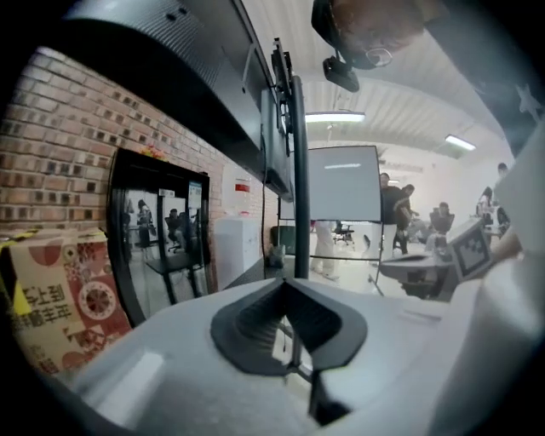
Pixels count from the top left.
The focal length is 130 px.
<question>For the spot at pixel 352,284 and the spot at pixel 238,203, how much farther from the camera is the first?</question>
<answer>40 cm.</answer>
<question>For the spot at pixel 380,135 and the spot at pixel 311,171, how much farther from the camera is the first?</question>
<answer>91 cm.</answer>
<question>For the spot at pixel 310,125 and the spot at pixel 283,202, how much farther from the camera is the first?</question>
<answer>89 cm.</answer>
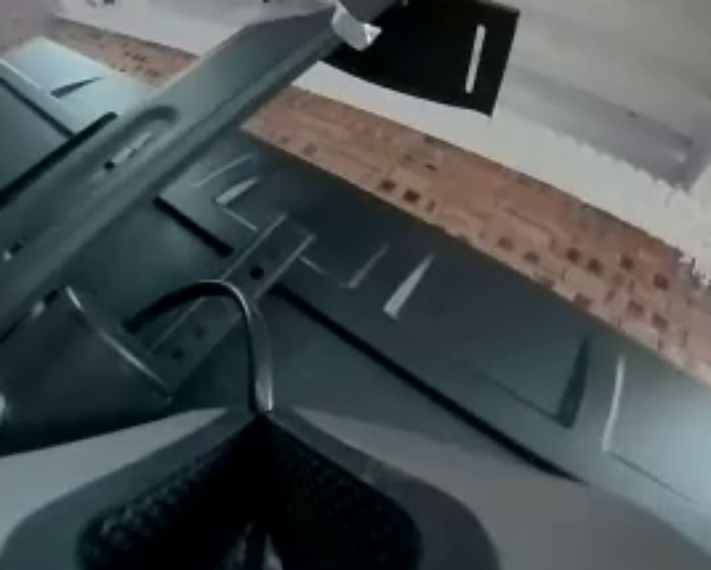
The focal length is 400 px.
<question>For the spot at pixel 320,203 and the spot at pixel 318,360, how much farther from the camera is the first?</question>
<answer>7 cm.</answer>
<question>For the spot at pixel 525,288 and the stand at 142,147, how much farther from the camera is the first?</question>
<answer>11 cm.</answer>
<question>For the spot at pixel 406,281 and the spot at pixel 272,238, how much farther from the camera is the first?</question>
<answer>4 cm.</answer>
